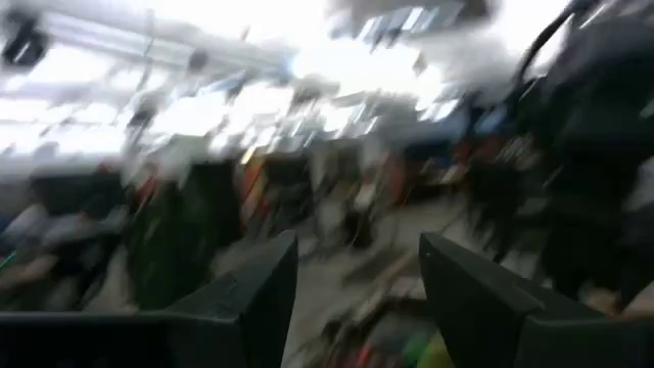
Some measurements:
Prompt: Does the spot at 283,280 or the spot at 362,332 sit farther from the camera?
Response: spot at 362,332

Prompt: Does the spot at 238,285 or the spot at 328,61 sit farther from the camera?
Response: spot at 328,61

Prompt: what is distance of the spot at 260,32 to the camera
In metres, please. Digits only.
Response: 3.56

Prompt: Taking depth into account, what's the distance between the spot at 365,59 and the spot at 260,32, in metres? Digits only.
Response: 1.21

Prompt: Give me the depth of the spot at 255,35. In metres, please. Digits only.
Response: 3.57

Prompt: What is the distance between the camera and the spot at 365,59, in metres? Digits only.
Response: 3.83

